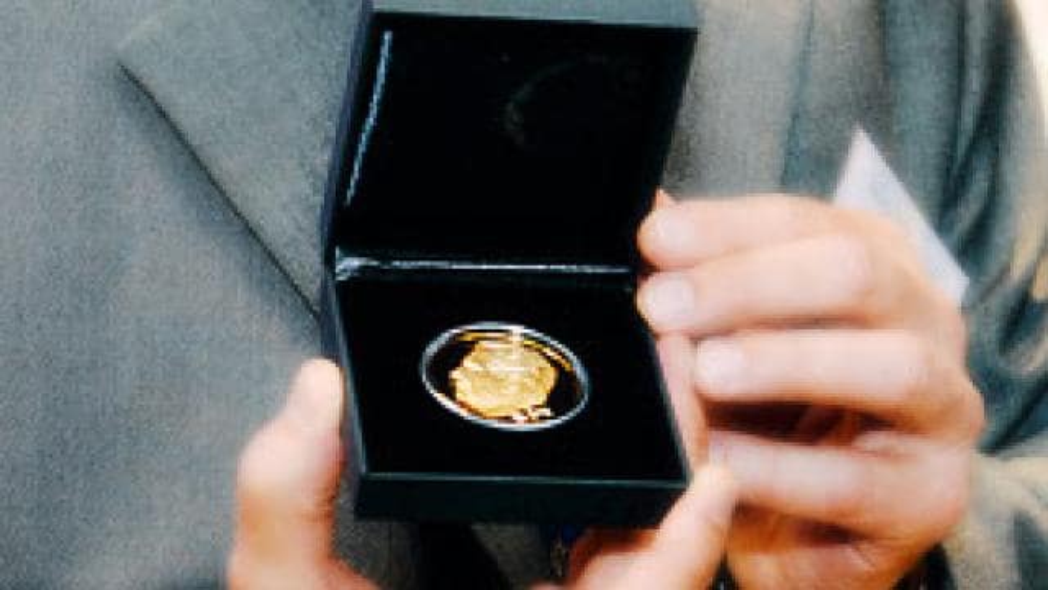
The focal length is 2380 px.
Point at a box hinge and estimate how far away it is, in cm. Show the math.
Position in the image: (465, 266)
Edges: (334, 266), (632, 272)
Apparent size = √((632 - 334)² + (272 - 266)²) = 298 px
Actual size ≈ 7.4 cm
Depth = focal length · actual size / apparent size = 2380 · 7.4 / 298 = 59.1 cm
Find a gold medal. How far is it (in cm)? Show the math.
Position in the image: (505, 376)
Edges: (423, 361), (587, 392)
Apparent size = √((587 - 423)² + (392 - 361)²) = 167 px
Actual size ≈ 4.0 cm
Depth = focal length · actual size / apparent size = 2380 · 4.0 / 167 = 57.0 cm
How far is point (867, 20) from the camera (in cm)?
70.1
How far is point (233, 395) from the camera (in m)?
0.63
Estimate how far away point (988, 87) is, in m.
0.72
